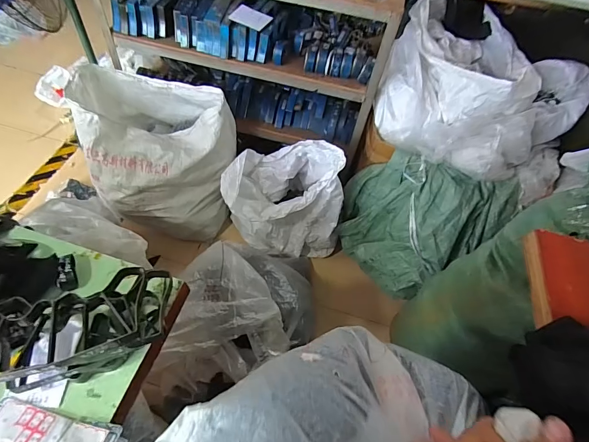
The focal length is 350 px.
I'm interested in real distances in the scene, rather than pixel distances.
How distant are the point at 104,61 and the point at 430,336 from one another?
189.0 centimetres

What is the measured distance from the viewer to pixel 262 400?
396 mm

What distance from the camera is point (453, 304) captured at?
3.491 feet

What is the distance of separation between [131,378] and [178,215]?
0.983 metres

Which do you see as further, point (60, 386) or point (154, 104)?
point (154, 104)

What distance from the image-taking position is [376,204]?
1.408 meters

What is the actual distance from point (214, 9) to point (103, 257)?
3.255ft

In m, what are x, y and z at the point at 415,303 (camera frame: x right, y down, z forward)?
(0.421, 0.290, 1.242)

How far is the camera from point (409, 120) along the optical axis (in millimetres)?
1267

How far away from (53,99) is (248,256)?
66.27 inches

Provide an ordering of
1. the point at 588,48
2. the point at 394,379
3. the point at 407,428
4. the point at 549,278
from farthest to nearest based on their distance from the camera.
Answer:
the point at 588,48
the point at 549,278
the point at 394,379
the point at 407,428

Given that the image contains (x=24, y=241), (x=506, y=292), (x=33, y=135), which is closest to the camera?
(x=24, y=241)

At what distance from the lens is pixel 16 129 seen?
2.012m

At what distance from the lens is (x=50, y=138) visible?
2.015 metres

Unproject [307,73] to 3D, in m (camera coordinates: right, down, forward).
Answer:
(0.046, -0.549, 1.309)

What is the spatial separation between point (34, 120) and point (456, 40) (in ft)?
7.456

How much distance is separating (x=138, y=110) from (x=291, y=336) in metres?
1.163

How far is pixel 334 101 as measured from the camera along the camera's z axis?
1.494 m

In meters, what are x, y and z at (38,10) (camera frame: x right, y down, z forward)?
(-1.040, -0.854, 1.390)

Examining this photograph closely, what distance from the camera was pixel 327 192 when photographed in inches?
49.81

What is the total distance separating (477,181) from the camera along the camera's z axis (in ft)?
3.964

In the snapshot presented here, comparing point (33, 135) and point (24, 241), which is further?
point (33, 135)

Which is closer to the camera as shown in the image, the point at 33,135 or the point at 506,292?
the point at 506,292
